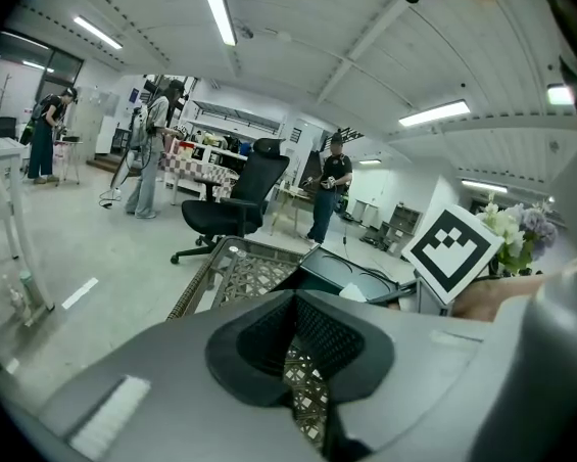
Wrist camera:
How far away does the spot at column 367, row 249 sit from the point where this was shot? 3372 millimeters
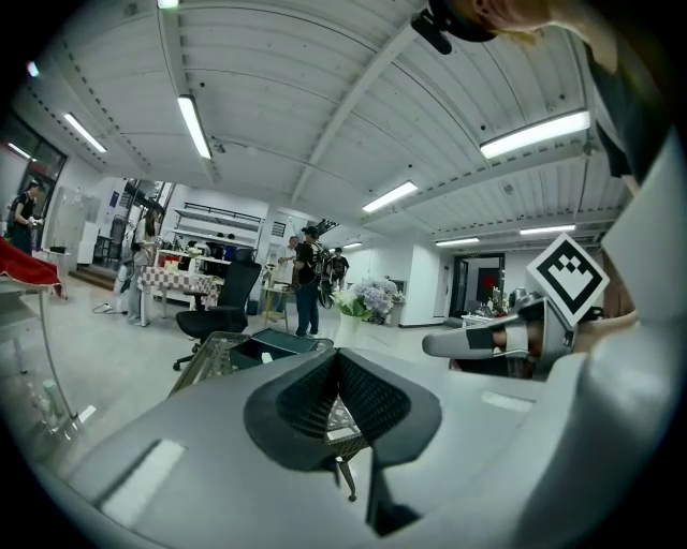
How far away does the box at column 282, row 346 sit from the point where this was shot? 560 millimeters
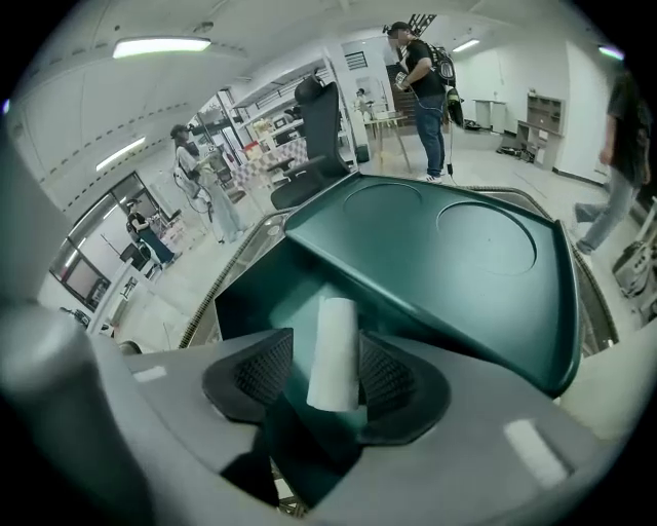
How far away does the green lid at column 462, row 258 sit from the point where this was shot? 83 millimeters
